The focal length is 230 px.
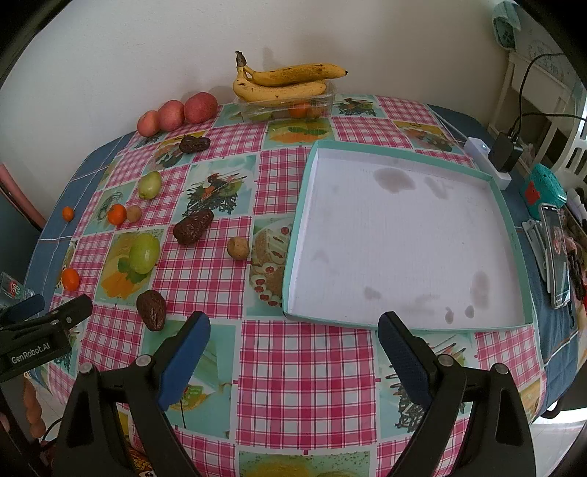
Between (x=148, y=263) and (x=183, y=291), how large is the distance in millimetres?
58

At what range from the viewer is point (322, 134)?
33.5cm

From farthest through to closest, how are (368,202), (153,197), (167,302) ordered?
(153,197), (368,202), (167,302)

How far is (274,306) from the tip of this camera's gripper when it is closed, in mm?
88

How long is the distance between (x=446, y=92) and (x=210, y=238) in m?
0.650

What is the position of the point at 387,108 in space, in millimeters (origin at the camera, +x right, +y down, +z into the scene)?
(210, -315, 390)

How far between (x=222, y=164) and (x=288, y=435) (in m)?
0.361

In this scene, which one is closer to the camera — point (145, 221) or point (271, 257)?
point (271, 257)

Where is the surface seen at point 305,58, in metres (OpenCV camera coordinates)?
(0.029, -0.433, 0.367)

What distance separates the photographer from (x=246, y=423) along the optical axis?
0.156 meters

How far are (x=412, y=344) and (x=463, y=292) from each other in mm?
185

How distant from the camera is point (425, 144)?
1.013 ft

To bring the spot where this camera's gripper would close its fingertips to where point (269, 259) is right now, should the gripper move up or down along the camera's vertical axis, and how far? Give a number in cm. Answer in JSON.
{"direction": "up", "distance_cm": 2.9}

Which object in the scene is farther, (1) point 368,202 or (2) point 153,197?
(2) point 153,197

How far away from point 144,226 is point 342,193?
28.6 cm

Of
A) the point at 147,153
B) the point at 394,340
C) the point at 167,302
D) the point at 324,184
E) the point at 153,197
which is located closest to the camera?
the point at 394,340

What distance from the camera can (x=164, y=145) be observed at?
0.390 metres

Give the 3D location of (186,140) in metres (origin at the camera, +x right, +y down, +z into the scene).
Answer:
(-0.183, -0.193, 0.324)

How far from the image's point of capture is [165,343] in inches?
3.01

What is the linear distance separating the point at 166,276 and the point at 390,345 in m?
0.247

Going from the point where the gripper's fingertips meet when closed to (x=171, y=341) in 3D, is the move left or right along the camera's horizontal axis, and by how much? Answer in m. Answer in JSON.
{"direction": "left", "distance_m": 0.051}

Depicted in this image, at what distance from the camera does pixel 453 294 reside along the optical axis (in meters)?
0.195

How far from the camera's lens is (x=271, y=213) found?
0.878 feet

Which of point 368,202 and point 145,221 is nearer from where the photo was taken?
point 368,202

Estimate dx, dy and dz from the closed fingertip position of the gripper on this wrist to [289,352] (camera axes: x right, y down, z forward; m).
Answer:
(-0.004, 0.054, 0.062)

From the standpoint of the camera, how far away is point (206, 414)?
0.161 meters

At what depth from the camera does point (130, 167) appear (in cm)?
37.1
